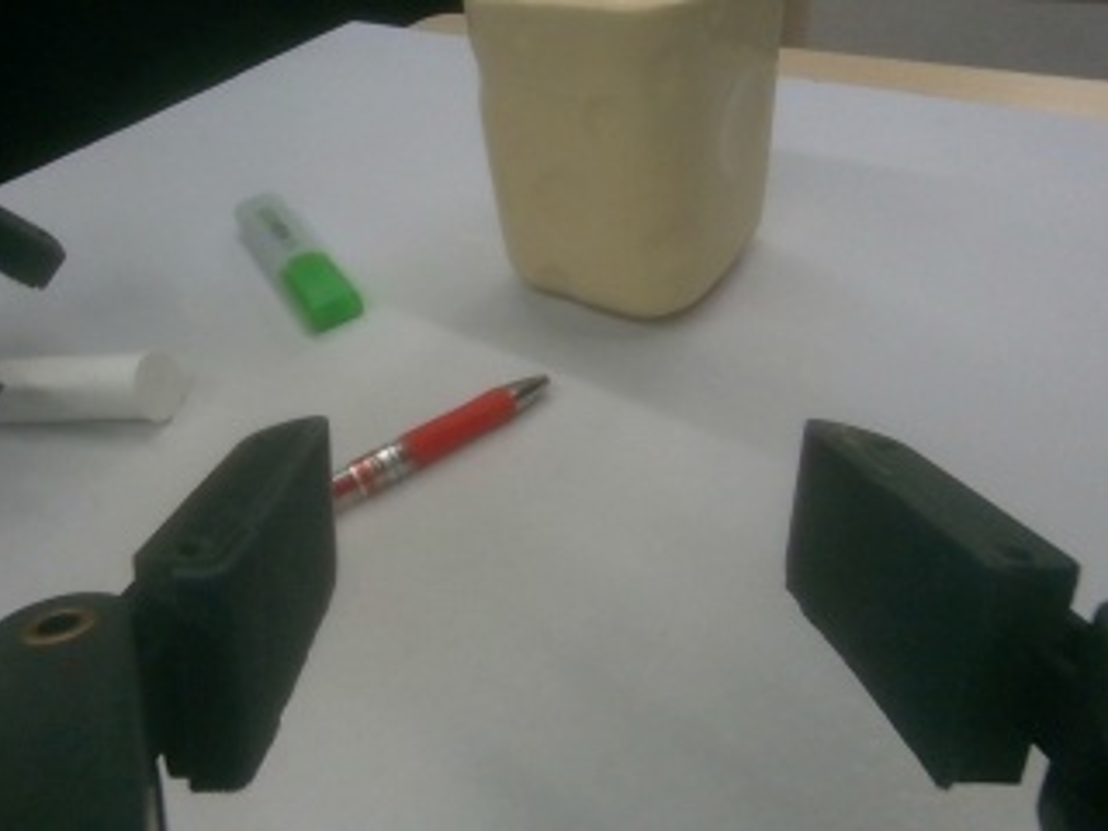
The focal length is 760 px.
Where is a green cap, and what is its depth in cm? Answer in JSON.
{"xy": [320, 285], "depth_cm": 31.1}
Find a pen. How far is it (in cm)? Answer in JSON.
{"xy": [379, 469], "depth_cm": 23.5}
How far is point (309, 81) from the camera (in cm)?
53.5
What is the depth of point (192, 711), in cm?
6.9
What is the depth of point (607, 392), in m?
0.258
